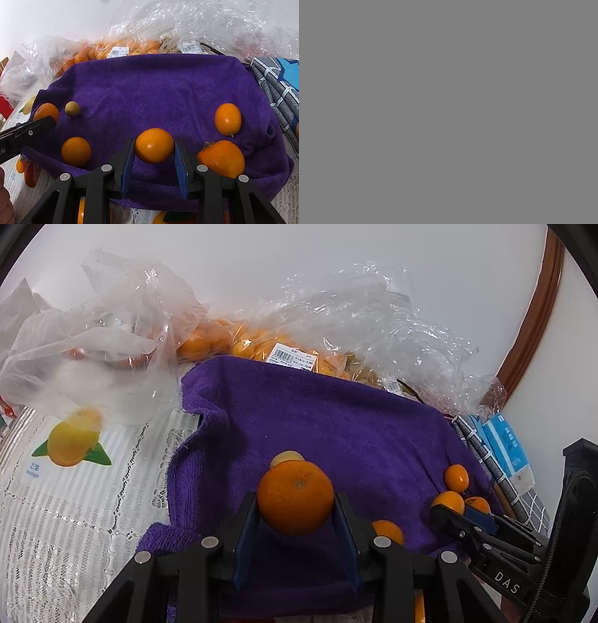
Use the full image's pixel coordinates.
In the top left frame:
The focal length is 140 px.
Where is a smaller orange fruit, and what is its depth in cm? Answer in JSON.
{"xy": [153, 145], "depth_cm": 10.0}
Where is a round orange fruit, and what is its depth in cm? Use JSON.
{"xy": [76, 152], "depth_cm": 11.9}
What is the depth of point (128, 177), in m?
0.080
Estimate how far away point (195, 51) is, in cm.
24.0
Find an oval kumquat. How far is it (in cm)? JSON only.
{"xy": [228, 119], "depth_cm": 12.9}
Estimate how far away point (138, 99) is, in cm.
20.4
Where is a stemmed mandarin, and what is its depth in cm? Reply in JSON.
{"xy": [222, 159], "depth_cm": 8.9}
